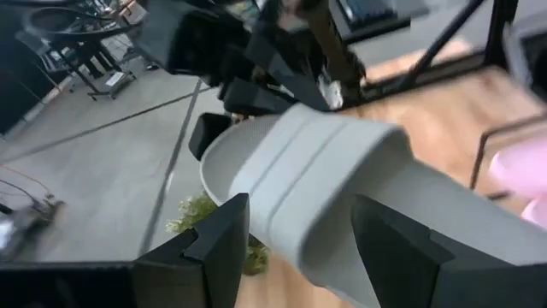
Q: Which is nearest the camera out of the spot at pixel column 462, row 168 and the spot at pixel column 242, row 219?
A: the spot at pixel column 242, row 219
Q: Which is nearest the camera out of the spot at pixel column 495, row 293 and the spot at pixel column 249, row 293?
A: the spot at pixel column 495, row 293
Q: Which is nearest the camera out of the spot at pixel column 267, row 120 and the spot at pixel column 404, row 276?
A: the spot at pixel column 404, row 276
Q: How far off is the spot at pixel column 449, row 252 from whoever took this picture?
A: about 2.4 inches
